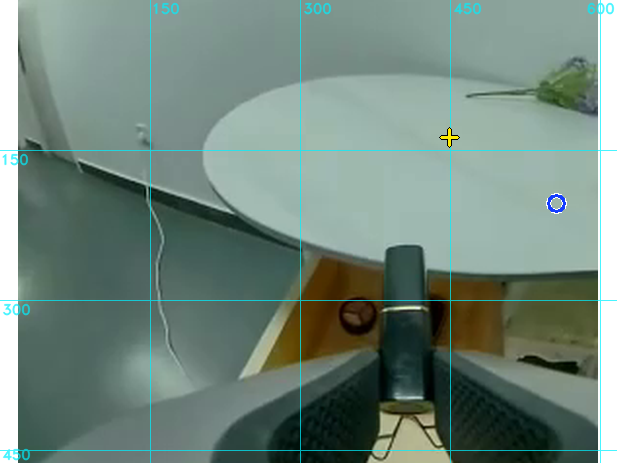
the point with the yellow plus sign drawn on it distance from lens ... 284 mm.
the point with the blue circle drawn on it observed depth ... 175 mm.
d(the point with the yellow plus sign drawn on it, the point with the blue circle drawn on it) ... 144 mm.
